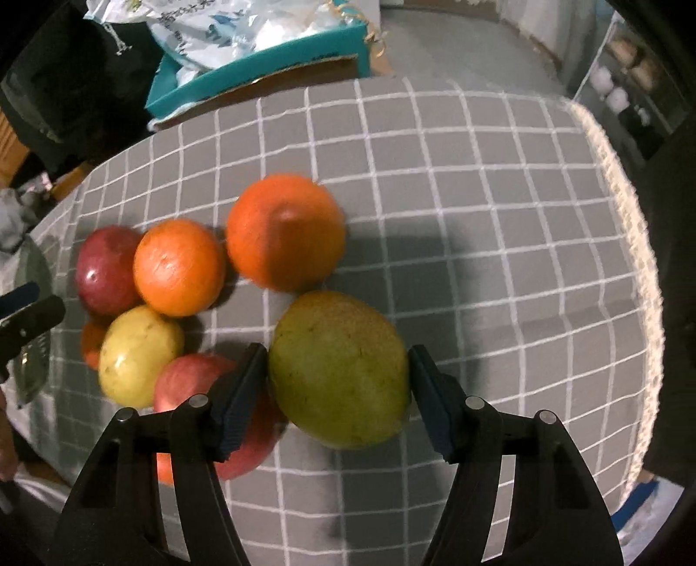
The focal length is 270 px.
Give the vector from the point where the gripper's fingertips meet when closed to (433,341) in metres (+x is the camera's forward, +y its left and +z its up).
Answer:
(0.021, -0.057, 0.001)

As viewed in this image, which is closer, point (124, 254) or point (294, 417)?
point (294, 417)

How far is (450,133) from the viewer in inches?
6.43

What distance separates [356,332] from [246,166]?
0.528 ft

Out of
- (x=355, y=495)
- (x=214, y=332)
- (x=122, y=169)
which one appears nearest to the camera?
(x=355, y=495)

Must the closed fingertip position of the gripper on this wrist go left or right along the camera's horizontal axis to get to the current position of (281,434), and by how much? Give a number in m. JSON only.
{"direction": "left", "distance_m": 0.036}

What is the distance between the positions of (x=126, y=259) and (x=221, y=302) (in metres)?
0.076

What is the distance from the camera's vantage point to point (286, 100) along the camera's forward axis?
0.176m

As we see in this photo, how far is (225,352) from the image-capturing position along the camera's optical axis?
167mm

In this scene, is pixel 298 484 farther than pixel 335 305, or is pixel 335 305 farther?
pixel 298 484

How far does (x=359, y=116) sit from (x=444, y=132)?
0.210 feet

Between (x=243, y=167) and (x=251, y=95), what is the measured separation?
9.32 inches

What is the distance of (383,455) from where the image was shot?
0.445 ft

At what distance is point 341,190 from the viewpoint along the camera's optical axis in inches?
6.93

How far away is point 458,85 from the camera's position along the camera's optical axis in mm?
155

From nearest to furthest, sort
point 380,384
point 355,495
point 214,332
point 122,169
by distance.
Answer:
point 380,384
point 355,495
point 214,332
point 122,169

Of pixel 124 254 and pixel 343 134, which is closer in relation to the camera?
pixel 124 254

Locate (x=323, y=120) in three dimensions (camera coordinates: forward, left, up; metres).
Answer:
(0.175, 0.010, 0.121)

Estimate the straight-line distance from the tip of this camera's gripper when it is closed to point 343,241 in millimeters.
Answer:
61

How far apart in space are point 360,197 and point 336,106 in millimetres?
77

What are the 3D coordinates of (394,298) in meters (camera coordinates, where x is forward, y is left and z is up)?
(0.160, -0.035, -0.010)

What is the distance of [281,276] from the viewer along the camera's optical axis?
0.438 feet

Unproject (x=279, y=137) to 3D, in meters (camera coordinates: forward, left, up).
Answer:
(0.181, 0.044, 0.110)

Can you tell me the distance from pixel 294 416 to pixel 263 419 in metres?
0.029

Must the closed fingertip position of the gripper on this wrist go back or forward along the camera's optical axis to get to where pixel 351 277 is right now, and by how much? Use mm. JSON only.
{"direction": "forward", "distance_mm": 37}

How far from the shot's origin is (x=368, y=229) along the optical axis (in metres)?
0.170

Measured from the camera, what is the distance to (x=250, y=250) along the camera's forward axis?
0.127 meters
